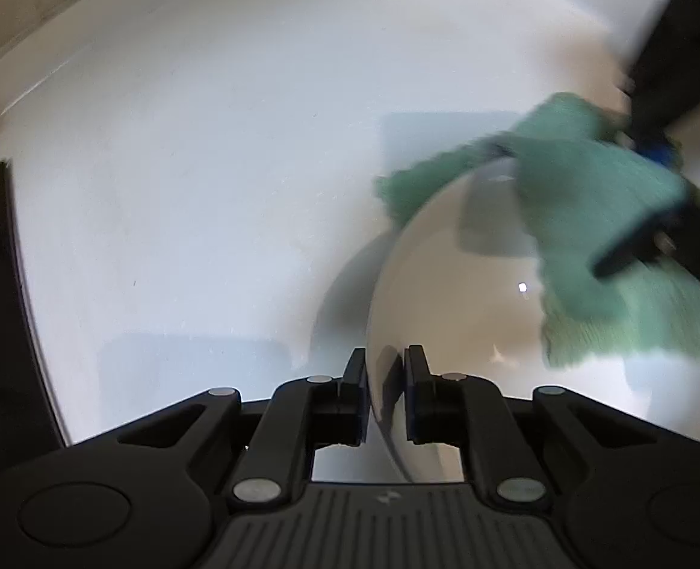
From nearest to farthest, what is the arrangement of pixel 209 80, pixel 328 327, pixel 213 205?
pixel 328 327, pixel 213 205, pixel 209 80

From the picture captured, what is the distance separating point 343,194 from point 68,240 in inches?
7.94

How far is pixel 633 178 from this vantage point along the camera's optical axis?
0.511 feet

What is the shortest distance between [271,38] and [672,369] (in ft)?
1.207

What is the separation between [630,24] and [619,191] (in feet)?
0.790

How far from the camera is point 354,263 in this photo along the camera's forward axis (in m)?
0.247

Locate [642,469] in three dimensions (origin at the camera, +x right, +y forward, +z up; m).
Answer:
(0.046, 0.057, -0.031)

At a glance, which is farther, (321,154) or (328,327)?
(321,154)

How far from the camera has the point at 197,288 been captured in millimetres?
251

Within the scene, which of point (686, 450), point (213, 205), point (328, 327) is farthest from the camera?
point (213, 205)

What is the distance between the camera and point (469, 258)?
0.619 feet

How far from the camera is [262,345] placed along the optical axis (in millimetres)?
233

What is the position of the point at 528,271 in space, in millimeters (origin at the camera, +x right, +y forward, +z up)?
(81, 193, 5)

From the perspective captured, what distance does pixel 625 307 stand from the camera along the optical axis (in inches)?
6.88

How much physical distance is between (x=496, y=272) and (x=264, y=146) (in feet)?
0.577

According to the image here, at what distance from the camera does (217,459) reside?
77 mm

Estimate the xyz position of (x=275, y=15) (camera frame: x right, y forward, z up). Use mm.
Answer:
(-72, 345, 237)

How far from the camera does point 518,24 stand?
314 millimetres

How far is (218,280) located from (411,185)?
125 millimetres

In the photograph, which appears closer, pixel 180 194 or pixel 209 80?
pixel 180 194

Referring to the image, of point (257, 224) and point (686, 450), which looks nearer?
point (686, 450)

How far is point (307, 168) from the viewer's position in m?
0.274
